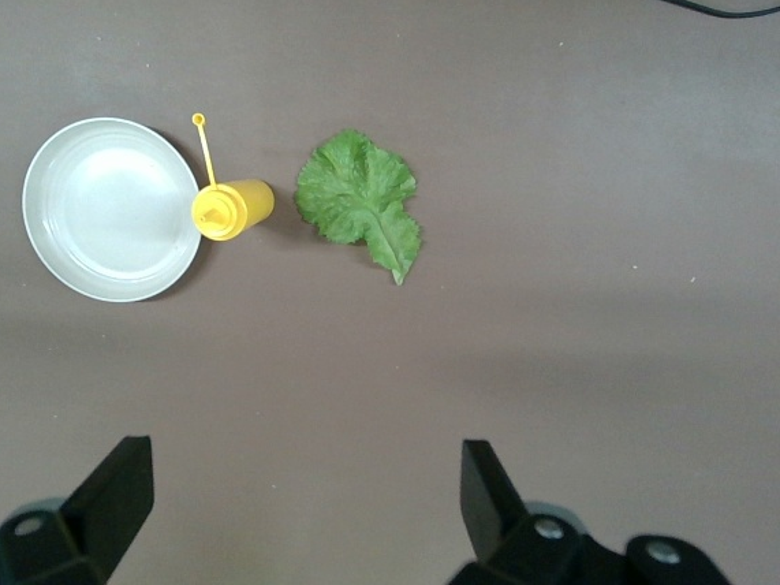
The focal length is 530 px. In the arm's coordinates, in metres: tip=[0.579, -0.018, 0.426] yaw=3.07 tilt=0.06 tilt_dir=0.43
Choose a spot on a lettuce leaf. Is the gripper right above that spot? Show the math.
Lettuce leaf: pixel (359, 198)
Going straight down, the gripper lands at: (353, 256)
Error right in the picture ≈ 0.007 m
Error up in the picture ≈ 0.064 m
Picture right, in the arm's axes = (cos(yaw), sin(yaw)) = (cos(3.07), sin(3.07)) = (-0.997, 0.072)
Picture up, in the arm's axes = (-sin(yaw), cos(yaw)) = (-0.072, -0.997)
Move = error right × picture right + error up × picture up = 0.007 × (-0.997, 0.072) + 0.064 × (-0.072, -0.997) = (-0.012, -0.063) m
Goal = tip + move = (0.579, -0.018) + (-0.012, -0.063) = (0.567, -0.081) m
Length of the move = √((-0.012)² + (-0.063)²) = 0.064 m
Lined up (within 0.02 m)? 0.064 ≥ 0.02, so no
